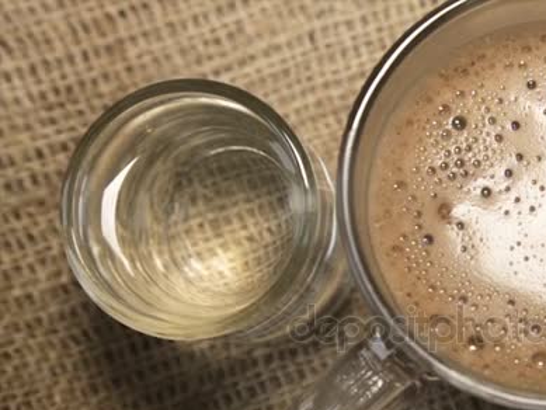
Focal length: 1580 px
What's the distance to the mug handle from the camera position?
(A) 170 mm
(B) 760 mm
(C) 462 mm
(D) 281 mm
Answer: (D)
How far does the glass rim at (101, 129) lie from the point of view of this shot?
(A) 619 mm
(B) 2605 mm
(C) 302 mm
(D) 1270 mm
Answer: (C)
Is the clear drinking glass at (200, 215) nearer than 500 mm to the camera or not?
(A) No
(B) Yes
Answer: (B)
